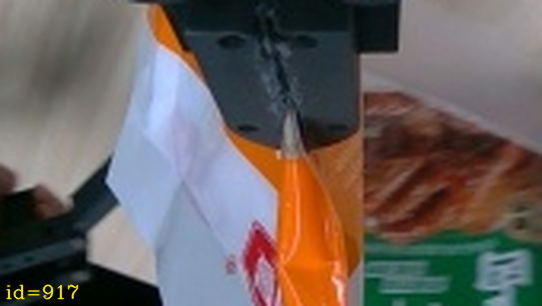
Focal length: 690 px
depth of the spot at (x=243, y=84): 0.090 metres
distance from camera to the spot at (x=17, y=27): 0.412 metres
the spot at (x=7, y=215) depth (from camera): 0.354 metres
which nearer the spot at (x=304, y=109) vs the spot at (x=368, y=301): The spot at (x=304, y=109)
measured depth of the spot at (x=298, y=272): 0.106 metres
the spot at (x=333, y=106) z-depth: 0.095 metres
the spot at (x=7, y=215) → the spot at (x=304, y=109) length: 0.290 metres
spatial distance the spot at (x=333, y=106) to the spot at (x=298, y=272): 0.027 metres
